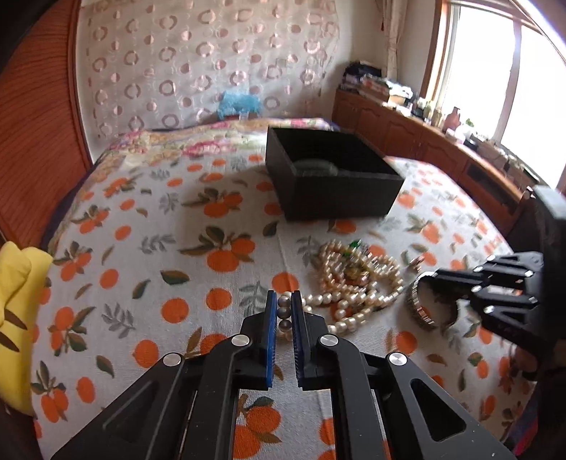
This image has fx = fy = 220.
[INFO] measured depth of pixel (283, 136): 27.4 cm
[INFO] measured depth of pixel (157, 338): 12.3 cm
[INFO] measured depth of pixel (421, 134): 119.6 cm
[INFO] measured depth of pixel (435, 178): 37.3 cm
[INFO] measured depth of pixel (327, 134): 28.6 cm
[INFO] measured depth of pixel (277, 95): 181.4 cm
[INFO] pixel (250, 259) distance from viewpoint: 18.4 cm
